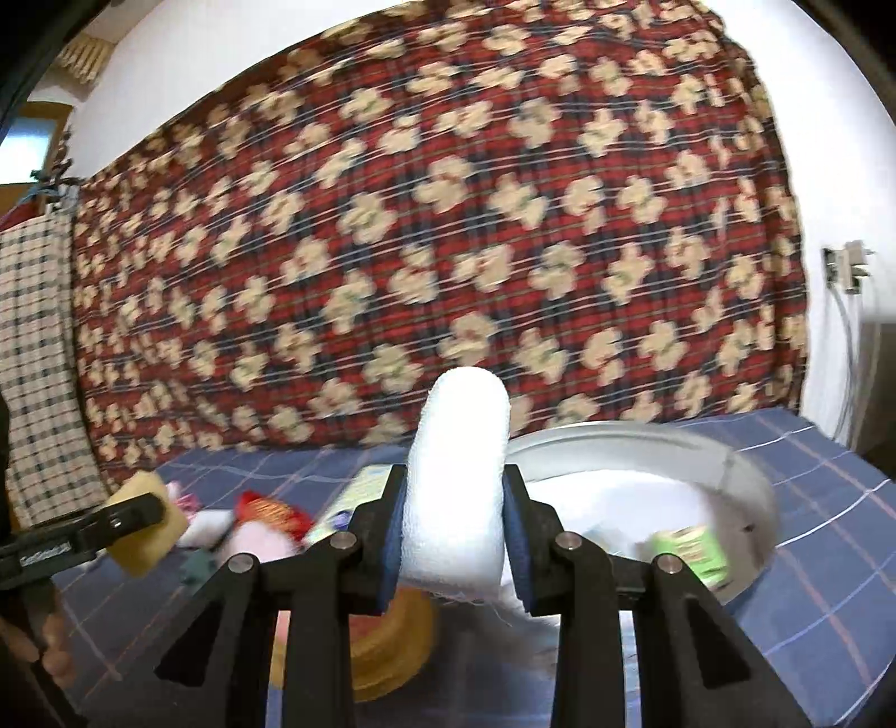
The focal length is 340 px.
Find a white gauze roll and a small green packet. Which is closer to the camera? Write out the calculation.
White gauze roll: at (452, 539), depth ≈ 8.8 cm
Small green packet: at (368, 486), depth ≈ 30.0 cm
Depths: 8.8 < 30.0
Closer: white gauze roll
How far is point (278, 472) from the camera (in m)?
0.46
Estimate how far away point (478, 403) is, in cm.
11.7
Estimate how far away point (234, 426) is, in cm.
53.5
